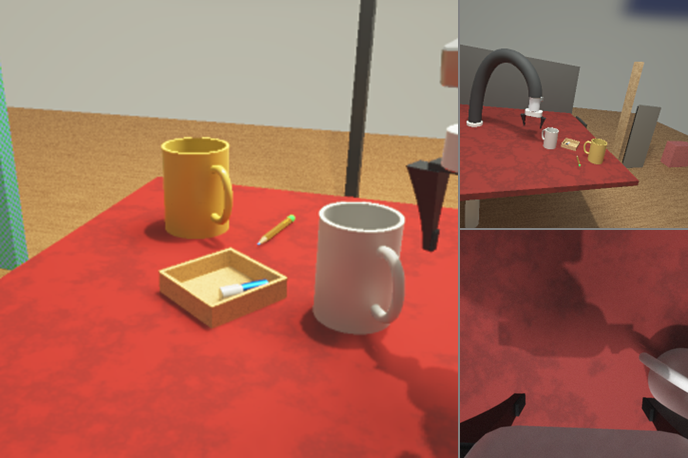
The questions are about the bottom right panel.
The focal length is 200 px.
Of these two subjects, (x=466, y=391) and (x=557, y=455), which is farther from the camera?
(x=466, y=391)

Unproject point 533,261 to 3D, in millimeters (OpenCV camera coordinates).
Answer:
(-46, -93, 225)

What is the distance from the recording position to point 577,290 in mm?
228

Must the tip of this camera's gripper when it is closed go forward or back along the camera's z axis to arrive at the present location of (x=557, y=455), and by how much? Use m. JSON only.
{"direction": "back", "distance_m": 0.092}

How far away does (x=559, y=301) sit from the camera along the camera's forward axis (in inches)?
9.09

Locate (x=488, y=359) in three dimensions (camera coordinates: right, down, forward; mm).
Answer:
(-105, 19, 243)

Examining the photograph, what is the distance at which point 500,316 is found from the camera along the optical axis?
0.235 metres

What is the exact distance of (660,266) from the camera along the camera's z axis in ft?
0.730

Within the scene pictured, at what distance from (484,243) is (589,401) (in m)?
0.221

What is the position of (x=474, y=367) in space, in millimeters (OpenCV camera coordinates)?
(-123, 29, 245)

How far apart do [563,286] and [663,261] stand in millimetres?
115

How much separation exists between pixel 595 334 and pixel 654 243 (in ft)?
0.387

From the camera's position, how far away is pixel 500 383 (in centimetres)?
24.8

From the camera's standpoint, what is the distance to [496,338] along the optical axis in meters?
0.239

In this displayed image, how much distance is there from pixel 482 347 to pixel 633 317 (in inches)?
7.24

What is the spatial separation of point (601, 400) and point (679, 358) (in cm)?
10.2

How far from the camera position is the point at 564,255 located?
223 mm

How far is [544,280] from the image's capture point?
0.747ft

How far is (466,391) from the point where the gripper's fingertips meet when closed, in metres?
0.173

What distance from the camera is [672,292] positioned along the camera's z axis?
22.6 cm

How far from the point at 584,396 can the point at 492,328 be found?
13.8 cm
